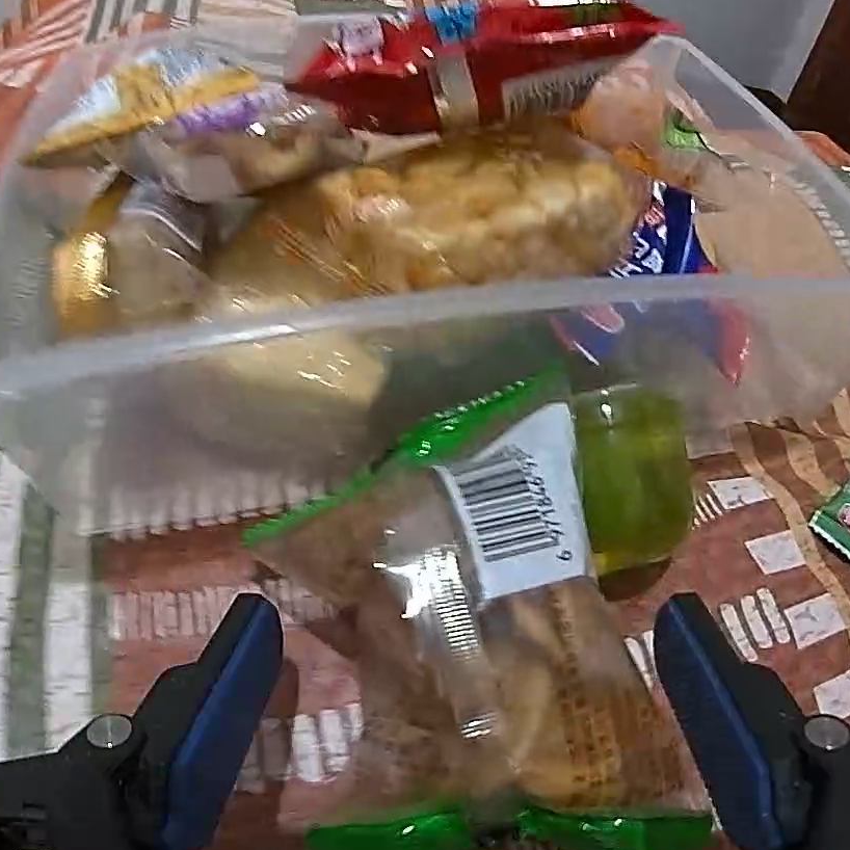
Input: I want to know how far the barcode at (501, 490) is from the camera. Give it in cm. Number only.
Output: 10.8
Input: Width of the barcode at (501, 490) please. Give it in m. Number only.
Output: 0.015
